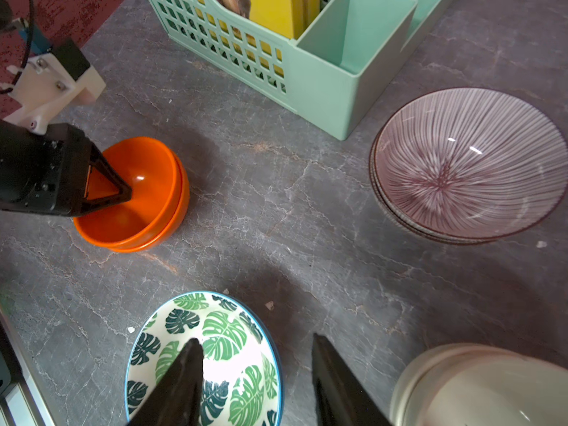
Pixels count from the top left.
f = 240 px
How far is the orange bowl near x=125, y=225 from me, looking through this camera (cm)? Reply in plain English. Approximately 26.7 cm.
Camera view: the orange bowl near x=125, y=225 left or right of the gripper? Reply in plain English. Left, no doubt.
